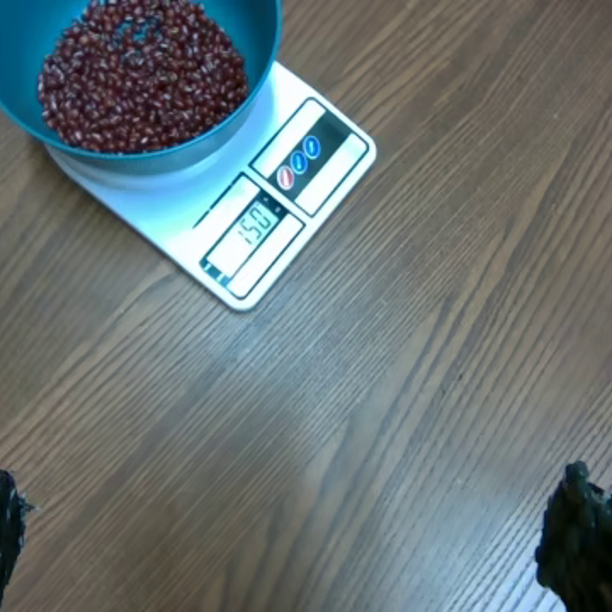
**Question:** Checking alignment with the bowl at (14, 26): does the arm go left or right?
**Answer:** Left.

**Question:** Do you know how far the fingertips are from the scale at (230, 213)?
**Answer:** Approx. 11.3 inches.

**Question:** Which vertical adjustment, up or down in the camera picture, aims the jaws straight at the bowl?
**Answer:** Up.

**Question:** Is the bowl beyond where the jaws end up after a 4.6 inches advance along their pointing direction?
**Answer:** Yes.

